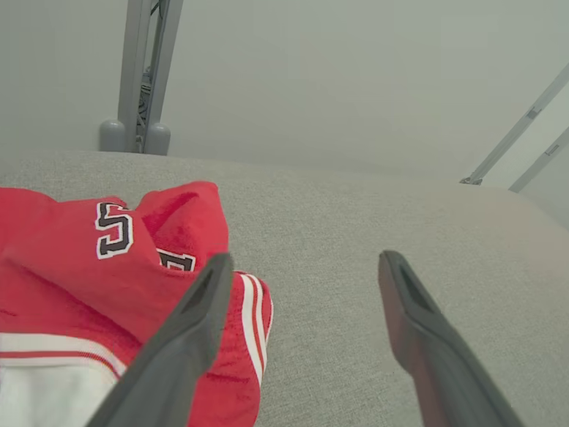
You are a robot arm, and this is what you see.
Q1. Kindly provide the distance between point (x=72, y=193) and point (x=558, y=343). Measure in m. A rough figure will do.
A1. 0.50 m

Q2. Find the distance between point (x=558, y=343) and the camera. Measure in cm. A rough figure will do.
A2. 36 cm

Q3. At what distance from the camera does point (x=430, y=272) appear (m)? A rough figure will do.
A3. 0.37 m

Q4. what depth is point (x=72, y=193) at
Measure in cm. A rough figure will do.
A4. 31 cm

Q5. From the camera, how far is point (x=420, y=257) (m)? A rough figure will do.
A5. 0.39 m

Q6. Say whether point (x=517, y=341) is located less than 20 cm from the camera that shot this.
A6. No

